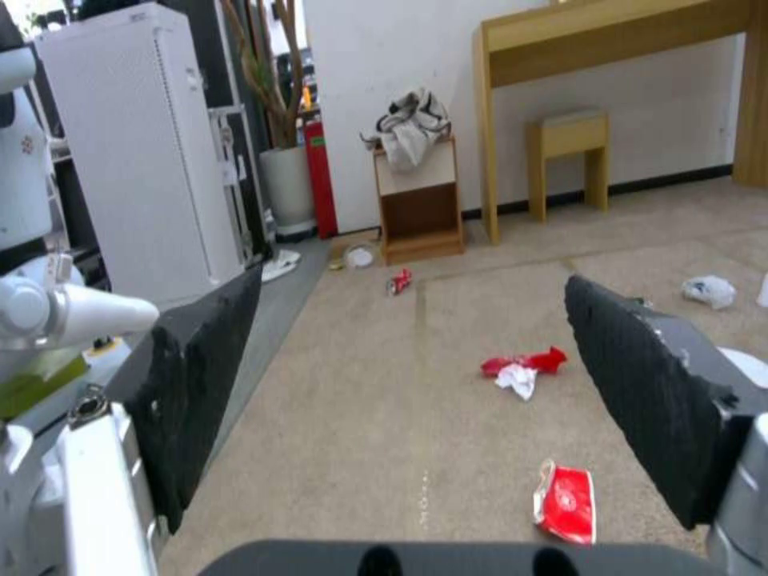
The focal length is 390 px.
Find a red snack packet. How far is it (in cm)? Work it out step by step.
Location: (566, 502)
Endpoints: (533, 502), (594, 502)
Apparent size = 594 - 533 = 61 px
Real size ≈ 10.8 cm
Depth = focal length × real size / apparent size = 390 × 10.8 / 61 = 69.0 cm
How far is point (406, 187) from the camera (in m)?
1.87
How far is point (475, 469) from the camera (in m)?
0.84
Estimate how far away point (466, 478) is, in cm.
82.6
